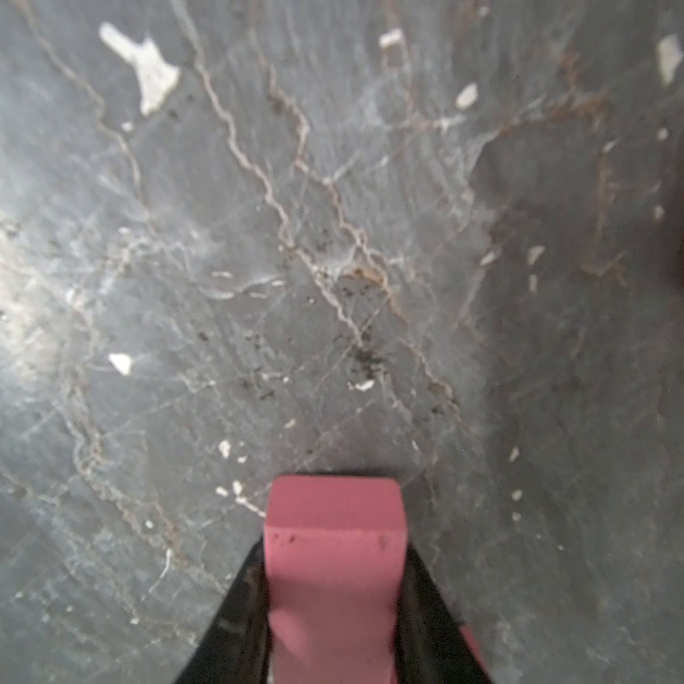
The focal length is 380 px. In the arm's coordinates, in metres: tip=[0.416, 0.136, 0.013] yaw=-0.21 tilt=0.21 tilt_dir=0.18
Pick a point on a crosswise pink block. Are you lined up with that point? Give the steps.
Crosswise pink block: pixel (350, 616)
Where the gripper would land: (338, 561)
Offset right in the image ≈ 0.000 m
Offset up in the image ≈ -0.002 m
Image right, in the arm's axes = (cos(yaw), sin(yaw)) = (cos(-0.21), sin(-0.21)) = (0.978, -0.208)
Image up, in the arm's axes = (-sin(yaw), cos(yaw)) = (0.208, 0.978)
Move = offset right × image right + offset up × image up = 0.000 × (0.978, -0.208) + (-0.002) × (0.208, 0.978) = (0.000, -0.002) m
Target = tip + move = (0.416, 0.136) + (0.000, -0.002) = (0.416, 0.134) m
Distance to move = √(0.000² + (-0.002)²) = 0.002 m
Lined up (within 0.02 m)? 0.002 < 0.02, so yes
